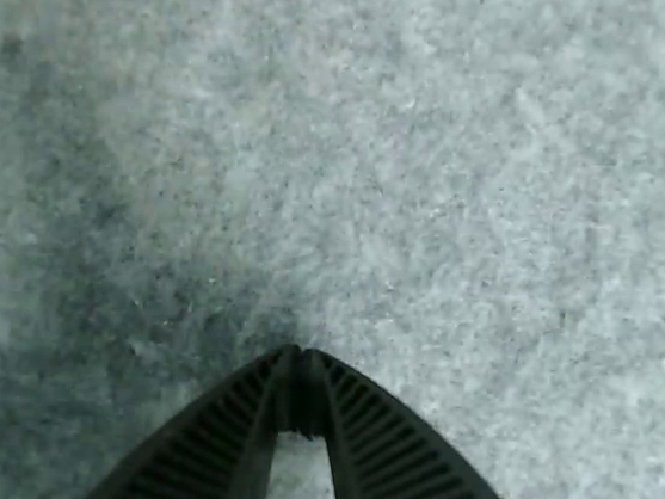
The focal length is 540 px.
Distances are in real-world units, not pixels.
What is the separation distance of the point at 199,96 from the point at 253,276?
0.051m

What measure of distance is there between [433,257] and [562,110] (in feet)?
0.180

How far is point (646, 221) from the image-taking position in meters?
0.143

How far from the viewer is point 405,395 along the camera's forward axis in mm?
134

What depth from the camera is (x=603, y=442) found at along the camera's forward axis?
0.133 meters

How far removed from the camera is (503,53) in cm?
15.0

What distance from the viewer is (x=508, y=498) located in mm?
130

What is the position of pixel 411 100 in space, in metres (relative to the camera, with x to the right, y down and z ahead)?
(0.021, -0.040, 0.147)

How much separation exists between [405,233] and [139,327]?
7.2 cm

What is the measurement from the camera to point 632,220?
0.143 meters

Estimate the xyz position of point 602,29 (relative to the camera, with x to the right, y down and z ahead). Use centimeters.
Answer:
(7.6, -6.2, 15.2)

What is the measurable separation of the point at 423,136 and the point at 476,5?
4.2 centimetres

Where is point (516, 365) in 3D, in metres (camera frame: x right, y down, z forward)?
(0.047, 0.029, 0.136)

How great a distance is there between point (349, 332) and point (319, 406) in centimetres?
2.6

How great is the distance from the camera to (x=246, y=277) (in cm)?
13.8

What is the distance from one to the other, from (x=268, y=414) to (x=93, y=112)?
9.3 centimetres

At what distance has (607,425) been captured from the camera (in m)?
0.134

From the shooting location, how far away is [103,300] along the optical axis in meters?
0.136
